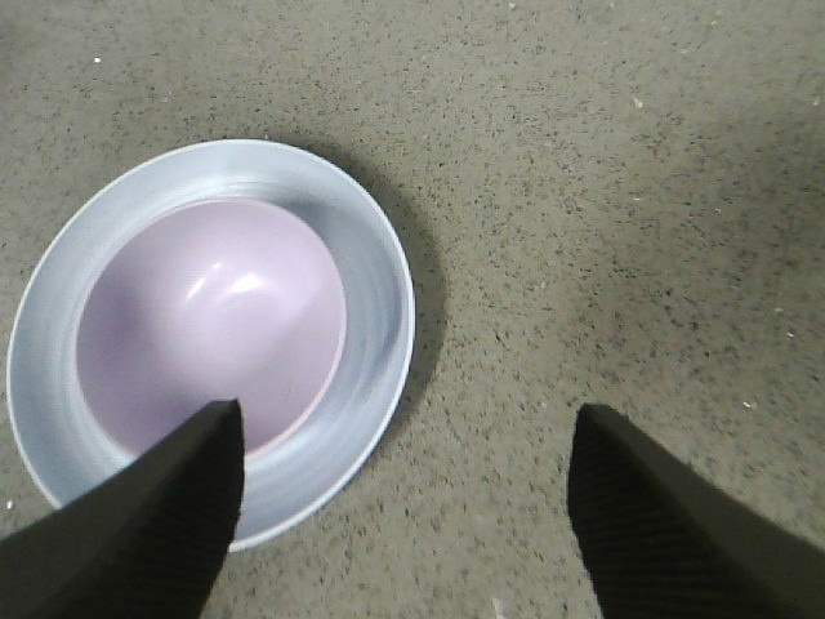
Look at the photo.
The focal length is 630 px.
(1) Tell me how far into the scene the bowl located at (233, 270) sits, measured from the camera. Report lengths in centimetres. Return JSON.
Solution: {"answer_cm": 35.9}
(2) is the bowl located at (233, 270) more right than the gripper fingers
Return JSON.
Solution: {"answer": false}
